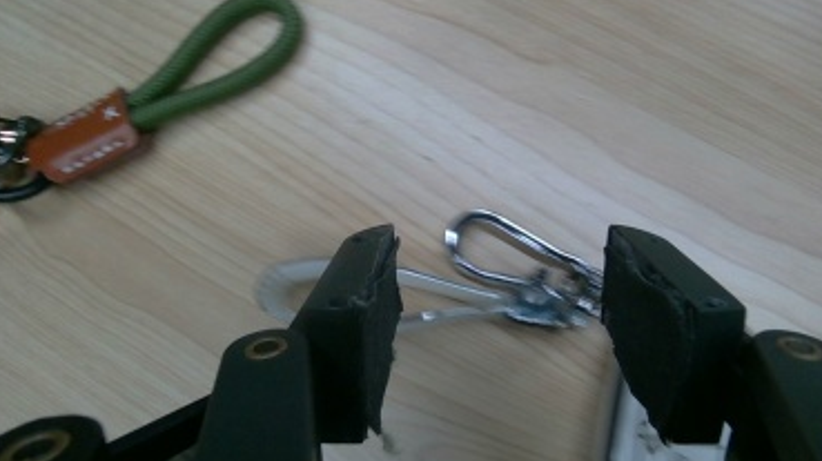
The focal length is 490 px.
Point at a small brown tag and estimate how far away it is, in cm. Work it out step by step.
Position in the image: (90, 136)
Edges: (34, 168), (127, 119)
Apparent span = √((127 - 34)² + (168 - 119)²) = 105 px
True span ≈ 3.5 cm
Depth = focal length × true span / apparent span = 490 × 3.5 / 105 = 16.3 cm
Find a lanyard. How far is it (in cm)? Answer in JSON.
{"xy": [47, 154], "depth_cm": 16.1}
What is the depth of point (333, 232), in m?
0.160
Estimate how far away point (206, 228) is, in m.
0.163
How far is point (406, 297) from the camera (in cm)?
15.6
